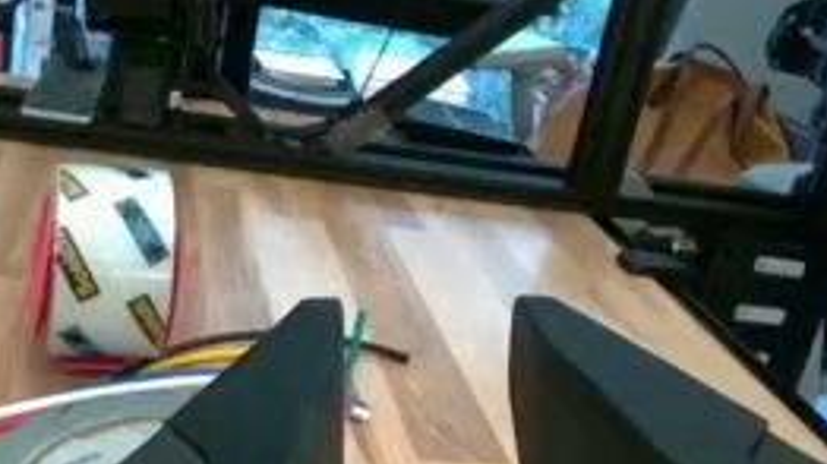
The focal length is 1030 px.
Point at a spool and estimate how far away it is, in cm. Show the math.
Location: (105, 250)
Opposite edges: (105, 168), (105, 361)
Apparent size = 361 − 168 = 193 px
Real size ≈ 8.1 cm
Depth = focal length × real size / apparent size = 1030 × 8.1 / 193 = 43.2 cm
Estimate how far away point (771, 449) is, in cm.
6.8
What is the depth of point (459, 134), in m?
0.88
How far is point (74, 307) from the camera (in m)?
0.41
